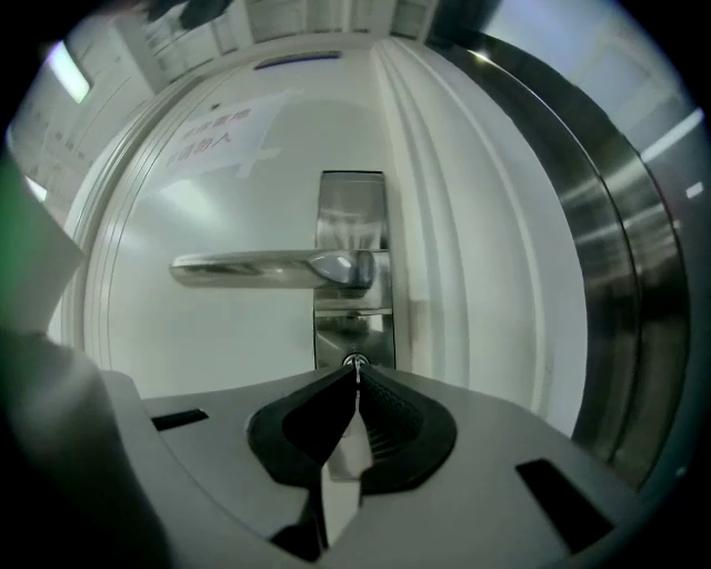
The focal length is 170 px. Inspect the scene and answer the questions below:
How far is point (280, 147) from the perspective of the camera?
0.18 m

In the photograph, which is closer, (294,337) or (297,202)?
(294,337)

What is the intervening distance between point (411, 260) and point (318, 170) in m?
0.15

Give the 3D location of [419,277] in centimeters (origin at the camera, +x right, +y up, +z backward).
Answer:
(5.1, 0.6, -13.3)

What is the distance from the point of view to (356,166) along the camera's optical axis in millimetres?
173

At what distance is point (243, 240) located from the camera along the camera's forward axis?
0.15 m

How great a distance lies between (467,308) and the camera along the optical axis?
0.12 metres

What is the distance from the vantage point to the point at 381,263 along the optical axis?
0.14m

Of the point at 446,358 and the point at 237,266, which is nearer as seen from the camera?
the point at 237,266

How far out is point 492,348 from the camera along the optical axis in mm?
104

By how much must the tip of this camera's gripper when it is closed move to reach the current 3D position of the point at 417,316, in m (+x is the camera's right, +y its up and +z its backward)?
(0.057, 0.026, -0.029)

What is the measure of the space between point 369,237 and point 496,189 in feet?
0.44

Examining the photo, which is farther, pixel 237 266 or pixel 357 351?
pixel 357 351

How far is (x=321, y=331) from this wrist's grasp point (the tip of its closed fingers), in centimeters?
3.7

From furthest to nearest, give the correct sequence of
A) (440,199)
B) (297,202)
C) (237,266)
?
(297,202), (440,199), (237,266)

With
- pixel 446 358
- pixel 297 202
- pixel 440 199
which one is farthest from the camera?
pixel 297 202

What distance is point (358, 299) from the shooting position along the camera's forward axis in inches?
5.32

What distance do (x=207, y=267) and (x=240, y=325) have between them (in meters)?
0.08

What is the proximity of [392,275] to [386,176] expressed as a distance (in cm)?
11.6

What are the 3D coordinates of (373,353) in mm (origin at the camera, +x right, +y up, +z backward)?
(13, -57, -130)

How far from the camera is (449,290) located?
0.391 ft

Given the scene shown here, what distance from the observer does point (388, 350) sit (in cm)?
13.1

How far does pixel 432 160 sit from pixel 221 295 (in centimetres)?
25.5

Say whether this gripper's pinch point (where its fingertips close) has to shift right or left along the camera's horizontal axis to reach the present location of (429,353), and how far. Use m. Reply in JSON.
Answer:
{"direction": "right", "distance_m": 0.060}

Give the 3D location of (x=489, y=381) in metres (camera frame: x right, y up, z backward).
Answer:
(0.103, -0.076, -0.100)

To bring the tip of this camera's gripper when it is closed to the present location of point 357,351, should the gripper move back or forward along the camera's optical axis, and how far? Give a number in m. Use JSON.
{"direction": "forward", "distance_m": 0.024}

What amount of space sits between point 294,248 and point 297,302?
5.2 cm
